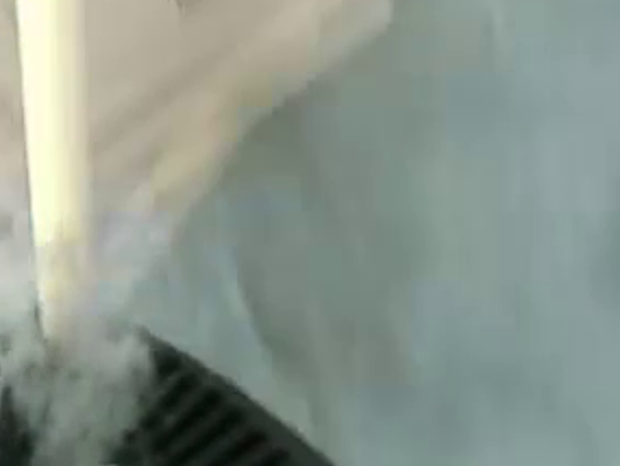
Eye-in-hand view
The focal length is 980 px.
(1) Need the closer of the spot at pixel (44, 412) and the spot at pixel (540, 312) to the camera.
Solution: In the comparison between the spot at pixel (44, 412) and the spot at pixel (540, 312), the closer to the camera is the spot at pixel (44, 412).
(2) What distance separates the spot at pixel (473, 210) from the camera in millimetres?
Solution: The distance between the lens and the spot at pixel (473, 210) is 274 millimeters.
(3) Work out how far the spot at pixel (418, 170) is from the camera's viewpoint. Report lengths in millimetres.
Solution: The spot at pixel (418, 170) is at a depth of 274 millimeters.
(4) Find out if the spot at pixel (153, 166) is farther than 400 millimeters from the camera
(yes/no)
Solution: no
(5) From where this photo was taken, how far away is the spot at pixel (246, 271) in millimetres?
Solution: From where the picture was taken, the spot at pixel (246, 271) is about 272 millimeters away.
